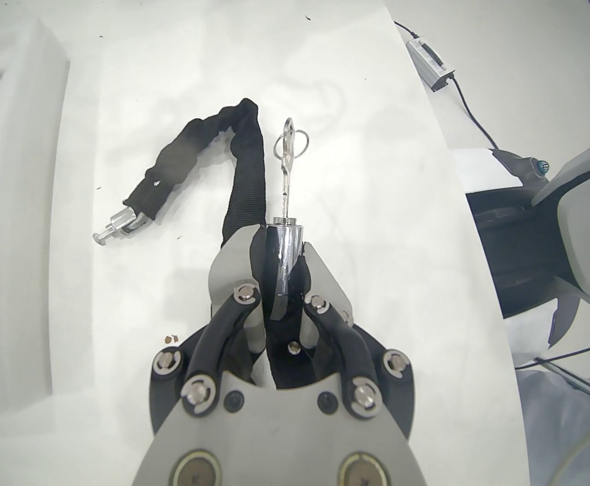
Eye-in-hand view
Question: What depth does the camera see pixel (479, 106) at?
Answer: Around 43.8 inches.

Question: Of pixel (94, 248) and pixel (491, 30), which one is farther from the camera?
Answer: Pixel (491, 30) is the more distant one.

Question: nearer the camera? pixel (119, 137) or pixel (49, 274)
Answer: Pixel (49, 274), by the look of it.

Question: What depth would a depth sensor at the camera report for pixel (479, 29)?
Answer: 50.4 inches.

Question: What depth does the camera see pixel (70, 224) at?
Answer: Around 6.4 inches.

Question: How far off is pixel (479, 106) from pixel (70, 224)?
Answer: Roughly 68.2 inches in a straight line.

Question: Pixel (94, 248) and pixel (119, 137): distance?
Answer: Best guess: 3.9 inches.

